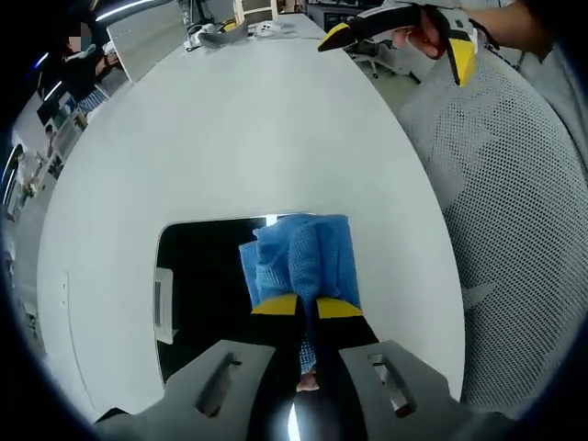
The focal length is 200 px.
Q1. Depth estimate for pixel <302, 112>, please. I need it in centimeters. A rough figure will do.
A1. Roughly 22 cm

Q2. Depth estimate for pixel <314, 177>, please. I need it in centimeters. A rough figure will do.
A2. Roughly 18 cm

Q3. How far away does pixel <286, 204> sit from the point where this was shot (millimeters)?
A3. Roughly 166 mm

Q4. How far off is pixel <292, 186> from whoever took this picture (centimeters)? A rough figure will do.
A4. Roughly 17 cm

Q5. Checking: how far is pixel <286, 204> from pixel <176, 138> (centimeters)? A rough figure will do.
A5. Roughly 21 cm

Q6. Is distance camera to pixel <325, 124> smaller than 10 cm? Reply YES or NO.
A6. NO

